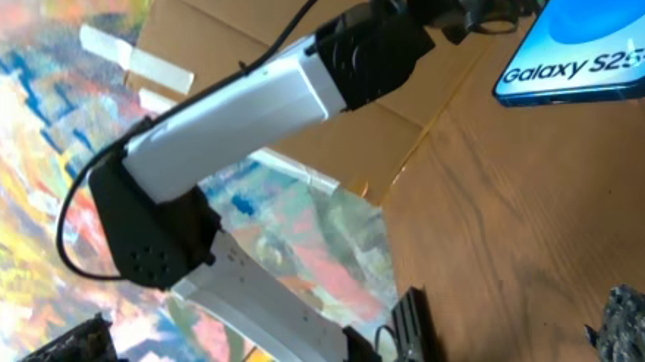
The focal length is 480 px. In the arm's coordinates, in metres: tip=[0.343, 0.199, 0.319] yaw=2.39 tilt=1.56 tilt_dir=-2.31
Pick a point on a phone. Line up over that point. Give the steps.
Phone: pixel (600, 52)
Where the gripper would land: below the image
Offset right in the image ≈ 0.082 m
Offset up in the image ≈ 0.119 m
Image right, in the arm's axes = (cos(yaw), sin(yaw)) = (cos(2.39), sin(2.39)) = (-0.731, 0.683)
Image up, in the arm's axes = (-sin(yaw), cos(yaw)) = (-0.683, -0.731)
Move = offset right · image right + offset up · image up = 0.082 · (-0.731, 0.683) + 0.119 · (-0.683, -0.731) = (-0.141, -0.031) m
Goal = tip + move = (0.343, 0.199) + (-0.141, -0.031) = (0.202, 0.168) m
Length of the move = √((-0.141)² + (-0.031)²) = 0.144 m
Already lined up (within 0.02 m)? 0.144 ≥ 0.02, so no
